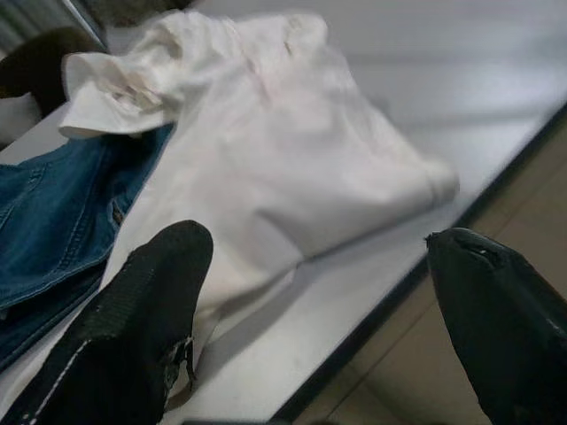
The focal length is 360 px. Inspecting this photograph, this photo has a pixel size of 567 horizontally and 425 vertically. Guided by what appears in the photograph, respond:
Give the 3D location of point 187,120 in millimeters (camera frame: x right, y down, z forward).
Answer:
(-60, -58, 222)

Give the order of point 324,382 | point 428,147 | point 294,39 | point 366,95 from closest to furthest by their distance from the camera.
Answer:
point 324,382, point 428,147, point 366,95, point 294,39

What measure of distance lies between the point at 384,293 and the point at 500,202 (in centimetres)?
8.3

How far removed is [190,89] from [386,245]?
0.150 metres

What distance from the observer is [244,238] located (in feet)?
0.562

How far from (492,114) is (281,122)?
11.9cm

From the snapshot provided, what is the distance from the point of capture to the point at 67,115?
0.315 meters

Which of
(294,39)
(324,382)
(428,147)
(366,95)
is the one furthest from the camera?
(294,39)

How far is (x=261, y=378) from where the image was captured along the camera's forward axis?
16.1cm

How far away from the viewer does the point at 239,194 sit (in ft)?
0.562

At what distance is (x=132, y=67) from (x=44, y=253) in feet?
0.609

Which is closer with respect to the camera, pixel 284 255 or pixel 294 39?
pixel 284 255

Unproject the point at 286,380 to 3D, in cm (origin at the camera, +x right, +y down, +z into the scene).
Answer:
(0.1, 7.2, 15.7)

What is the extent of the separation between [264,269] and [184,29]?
0.311 m

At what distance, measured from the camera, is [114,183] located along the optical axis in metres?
0.319

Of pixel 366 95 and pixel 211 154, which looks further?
pixel 366 95

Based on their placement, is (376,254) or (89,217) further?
(89,217)

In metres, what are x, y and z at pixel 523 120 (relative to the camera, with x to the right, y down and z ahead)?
(0.127, -0.050, 0.189)

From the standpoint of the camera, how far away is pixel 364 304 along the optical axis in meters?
0.163

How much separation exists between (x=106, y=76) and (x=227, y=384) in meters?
0.303

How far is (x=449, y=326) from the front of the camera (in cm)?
8.9

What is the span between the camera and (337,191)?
0.547 feet

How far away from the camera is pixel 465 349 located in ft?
0.269
